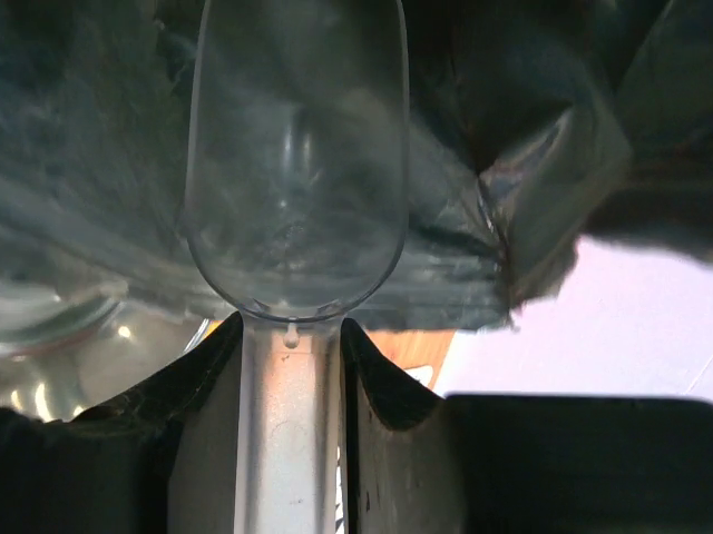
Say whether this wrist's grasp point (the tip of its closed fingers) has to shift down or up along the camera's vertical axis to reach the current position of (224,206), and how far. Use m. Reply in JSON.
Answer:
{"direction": "up", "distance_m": 0.033}

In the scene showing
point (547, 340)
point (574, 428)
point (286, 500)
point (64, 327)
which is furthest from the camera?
point (547, 340)

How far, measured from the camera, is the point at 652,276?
50.7 centimetres

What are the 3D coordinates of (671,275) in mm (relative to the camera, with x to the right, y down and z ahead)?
(308, 8, 497)

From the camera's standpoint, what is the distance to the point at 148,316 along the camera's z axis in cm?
21.8

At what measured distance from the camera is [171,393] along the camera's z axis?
8.0cm

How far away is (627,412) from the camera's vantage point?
3.6cm

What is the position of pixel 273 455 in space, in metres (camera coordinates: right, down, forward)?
(-0.021, 0.047, 0.116)

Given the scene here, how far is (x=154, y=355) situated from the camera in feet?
0.72

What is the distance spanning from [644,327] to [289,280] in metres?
0.51

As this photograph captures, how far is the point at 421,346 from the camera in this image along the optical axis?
22.73 inches

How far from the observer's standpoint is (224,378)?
0.09 m

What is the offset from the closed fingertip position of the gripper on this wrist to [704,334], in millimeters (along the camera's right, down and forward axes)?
(355, 48, 344)

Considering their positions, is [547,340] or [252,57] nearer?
[252,57]

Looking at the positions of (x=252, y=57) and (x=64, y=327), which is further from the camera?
(x=64, y=327)

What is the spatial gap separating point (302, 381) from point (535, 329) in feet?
1.71

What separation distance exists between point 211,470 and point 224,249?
0.06 meters

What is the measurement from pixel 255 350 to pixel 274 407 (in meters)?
0.02

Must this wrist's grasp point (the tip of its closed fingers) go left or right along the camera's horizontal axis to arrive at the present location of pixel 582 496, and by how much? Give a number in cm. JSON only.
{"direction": "right", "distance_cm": 3.5}

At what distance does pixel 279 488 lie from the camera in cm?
11.5

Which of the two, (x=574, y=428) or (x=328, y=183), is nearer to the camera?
(x=574, y=428)

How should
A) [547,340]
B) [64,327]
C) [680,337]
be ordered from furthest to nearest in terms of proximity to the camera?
[547,340], [680,337], [64,327]

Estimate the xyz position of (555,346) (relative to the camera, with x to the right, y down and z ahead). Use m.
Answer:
(0.231, 0.093, 0.583)

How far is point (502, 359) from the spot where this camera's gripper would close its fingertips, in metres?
0.53

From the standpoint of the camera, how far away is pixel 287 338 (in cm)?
12.8

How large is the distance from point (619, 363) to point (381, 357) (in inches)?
20.75

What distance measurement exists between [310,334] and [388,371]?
0.129 feet
